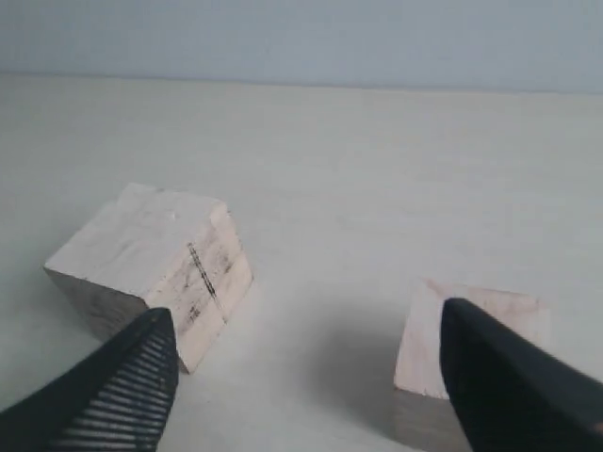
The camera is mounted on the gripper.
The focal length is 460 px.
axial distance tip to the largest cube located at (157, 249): 13.9 cm
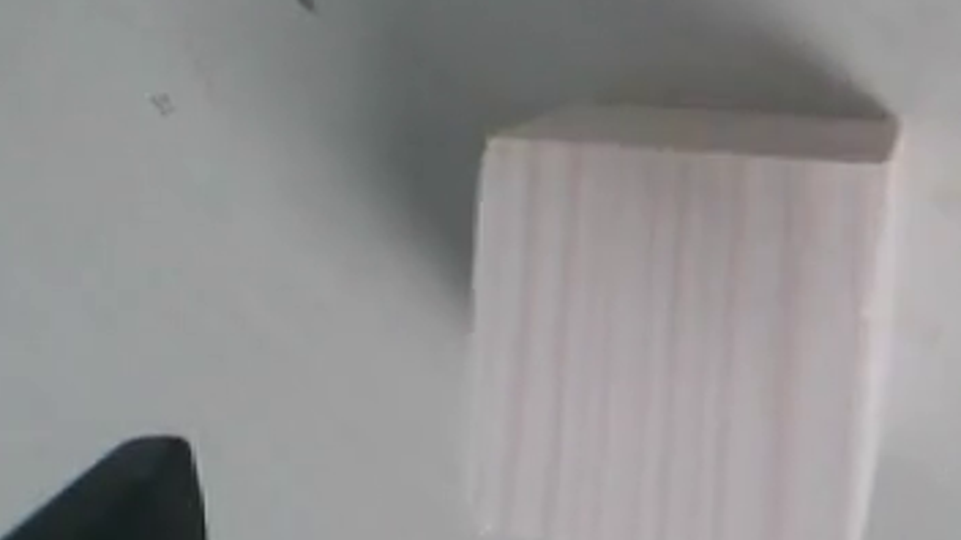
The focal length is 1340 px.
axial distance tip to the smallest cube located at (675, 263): 4.2 cm
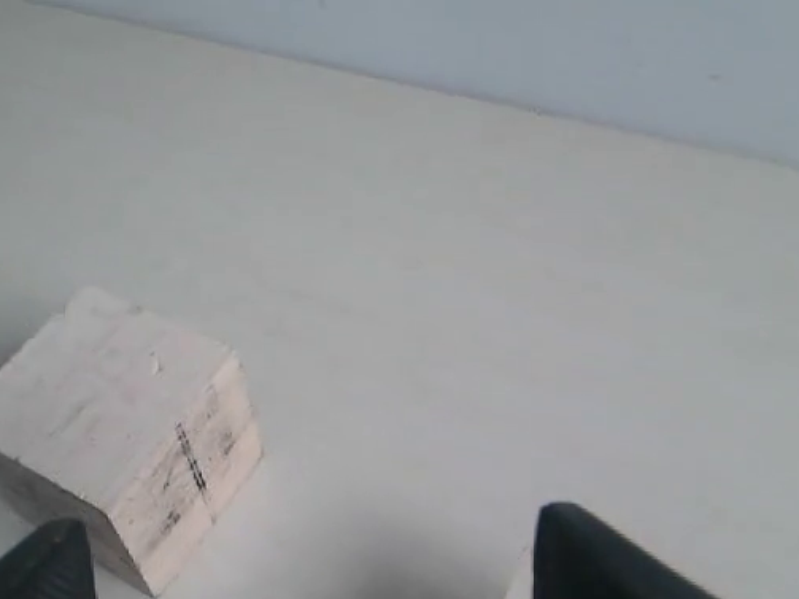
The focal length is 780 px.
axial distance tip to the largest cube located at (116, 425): 15.7 cm
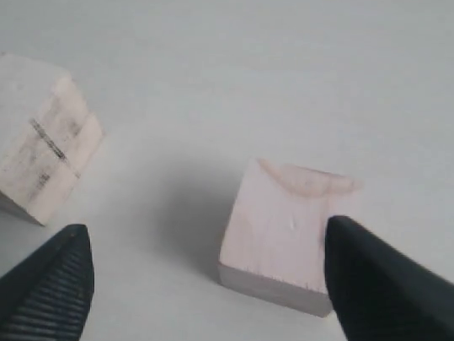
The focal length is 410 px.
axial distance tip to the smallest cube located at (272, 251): 6.6 cm
